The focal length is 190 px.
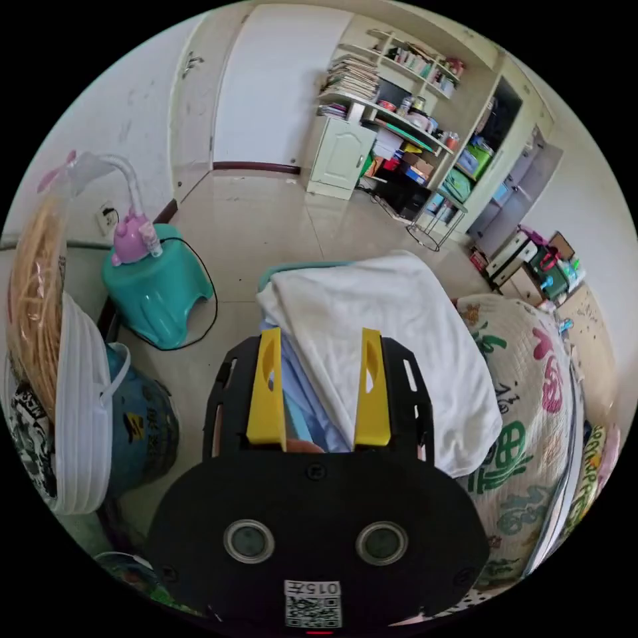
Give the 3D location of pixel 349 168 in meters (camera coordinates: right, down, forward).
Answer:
(0.213, -1.242, 1.160)

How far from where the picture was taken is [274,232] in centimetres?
89.1

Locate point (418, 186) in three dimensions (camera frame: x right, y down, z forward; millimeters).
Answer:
(915, -1323, 1343)

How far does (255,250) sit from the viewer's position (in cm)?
78.2

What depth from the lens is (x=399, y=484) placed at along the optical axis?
0.04m

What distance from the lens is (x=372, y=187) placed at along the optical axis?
6.017 ft

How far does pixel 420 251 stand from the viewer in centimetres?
139.4

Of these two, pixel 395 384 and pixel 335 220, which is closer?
pixel 395 384

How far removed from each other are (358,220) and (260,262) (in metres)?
0.93

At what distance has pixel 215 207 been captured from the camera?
907 mm

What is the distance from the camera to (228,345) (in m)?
0.53

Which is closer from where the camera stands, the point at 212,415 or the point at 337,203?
the point at 212,415

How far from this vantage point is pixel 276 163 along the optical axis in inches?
53.67

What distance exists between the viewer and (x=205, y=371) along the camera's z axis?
501mm

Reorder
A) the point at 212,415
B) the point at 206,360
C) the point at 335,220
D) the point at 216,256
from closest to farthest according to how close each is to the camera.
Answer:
1. the point at 212,415
2. the point at 206,360
3. the point at 216,256
4. the point at 335,220

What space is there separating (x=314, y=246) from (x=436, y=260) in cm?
118.3

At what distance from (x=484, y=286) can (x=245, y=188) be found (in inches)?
100.51

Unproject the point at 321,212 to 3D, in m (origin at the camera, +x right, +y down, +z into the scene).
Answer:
(-0.007, -0.785, 1.169)

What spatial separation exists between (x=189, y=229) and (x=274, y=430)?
110.1cm

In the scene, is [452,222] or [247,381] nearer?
[247,381]

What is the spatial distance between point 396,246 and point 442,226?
129.4cm

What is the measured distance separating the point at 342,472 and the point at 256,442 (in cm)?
3.4

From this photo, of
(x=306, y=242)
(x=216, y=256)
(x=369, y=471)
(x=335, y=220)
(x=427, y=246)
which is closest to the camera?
(x=369, y=471)
